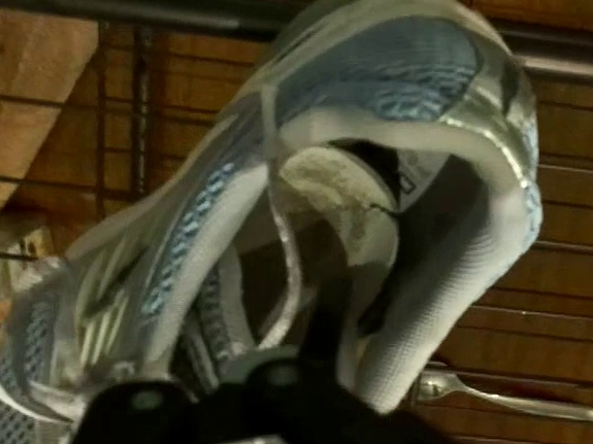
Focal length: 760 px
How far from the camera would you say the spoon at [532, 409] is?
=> About 64.0 cm.
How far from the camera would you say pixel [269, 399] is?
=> About 11.2 cm.
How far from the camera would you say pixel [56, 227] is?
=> About 64.0 cm.
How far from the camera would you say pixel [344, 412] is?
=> About 10.5 cm.
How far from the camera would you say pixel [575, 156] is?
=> About 57.2 cm.
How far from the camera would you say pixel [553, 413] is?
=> About 64.0 cm.
